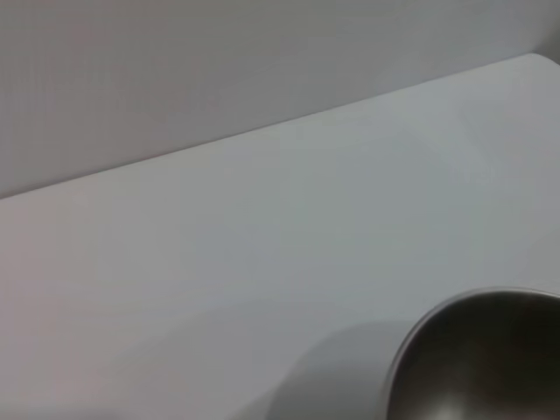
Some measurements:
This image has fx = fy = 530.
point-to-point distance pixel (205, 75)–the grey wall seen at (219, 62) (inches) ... 0.5
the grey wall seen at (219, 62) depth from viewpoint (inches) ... 14.8
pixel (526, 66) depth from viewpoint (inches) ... 27.4
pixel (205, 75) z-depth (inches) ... 14.8
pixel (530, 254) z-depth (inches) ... 17.2
